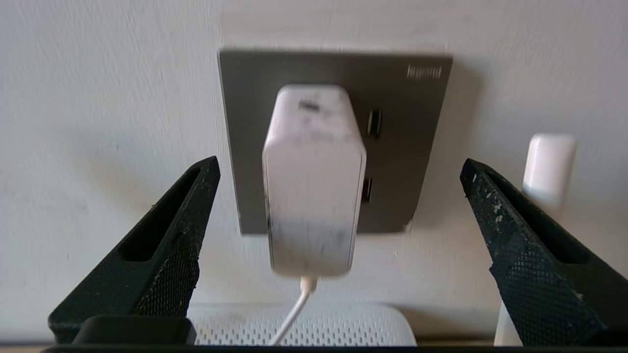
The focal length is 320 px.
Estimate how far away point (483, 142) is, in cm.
14.9
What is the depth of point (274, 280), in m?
0.192
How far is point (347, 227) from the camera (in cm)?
10.0
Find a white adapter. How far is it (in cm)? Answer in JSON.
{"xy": [315, 152], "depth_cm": 8.7}
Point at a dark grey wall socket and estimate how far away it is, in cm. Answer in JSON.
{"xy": [393, 84], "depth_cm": 12.5}
